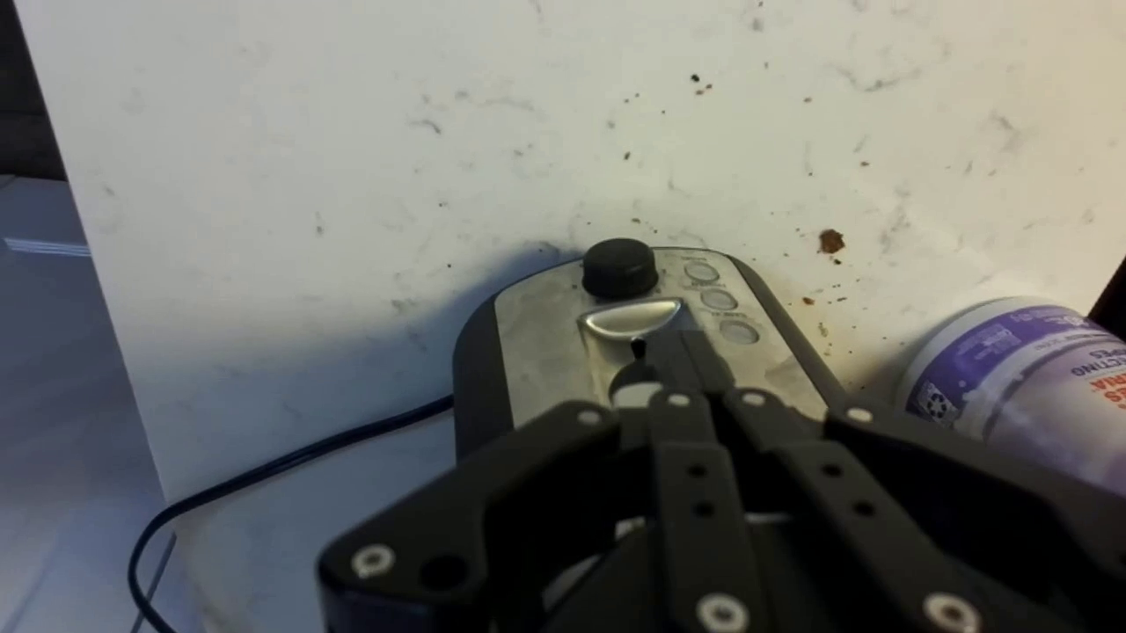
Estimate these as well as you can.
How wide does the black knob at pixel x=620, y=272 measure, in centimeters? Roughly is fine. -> That'd be about 3 centimeters.
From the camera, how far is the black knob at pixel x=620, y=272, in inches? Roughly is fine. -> I'd say 9 inches.
